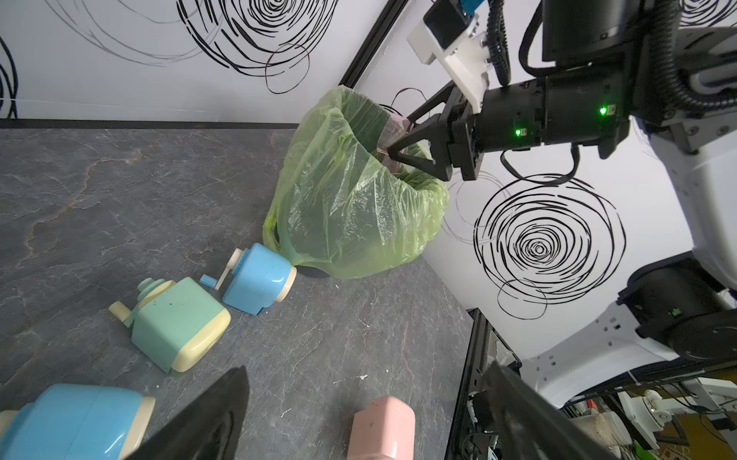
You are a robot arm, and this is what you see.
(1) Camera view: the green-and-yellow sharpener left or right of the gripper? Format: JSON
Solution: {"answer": "left"}
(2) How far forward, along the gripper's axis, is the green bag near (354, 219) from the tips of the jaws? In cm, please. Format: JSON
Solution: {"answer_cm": 20.7}
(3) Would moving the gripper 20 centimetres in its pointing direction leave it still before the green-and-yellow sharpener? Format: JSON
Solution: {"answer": false}
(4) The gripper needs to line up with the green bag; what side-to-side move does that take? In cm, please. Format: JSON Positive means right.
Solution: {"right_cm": -1.3}
